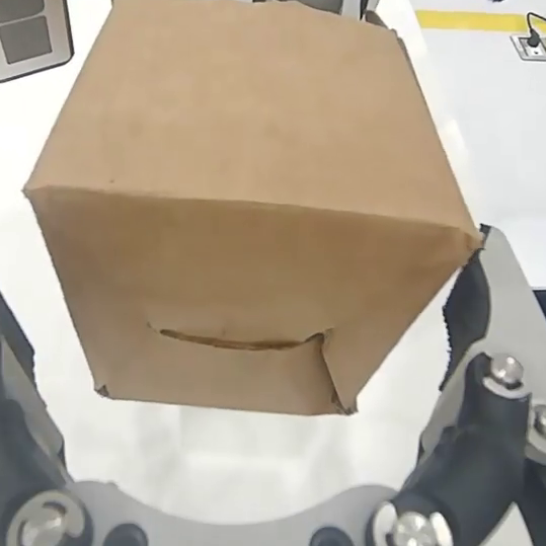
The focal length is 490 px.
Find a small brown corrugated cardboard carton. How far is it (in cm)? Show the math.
Position in the image: (243, 193)
Edges: (27, 186), (473, 224)
Size in the image = sqrt((473 - 27)**2 + (224 - 186)**2) = 448 px
Actual size ~ 8.4 cm
Distance from the camera = focal length * actual size / size in the image = 490 * 8.4 / 448 = 9.2 cm
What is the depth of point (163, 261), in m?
0.101
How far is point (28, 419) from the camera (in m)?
0.076
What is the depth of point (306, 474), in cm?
29.1
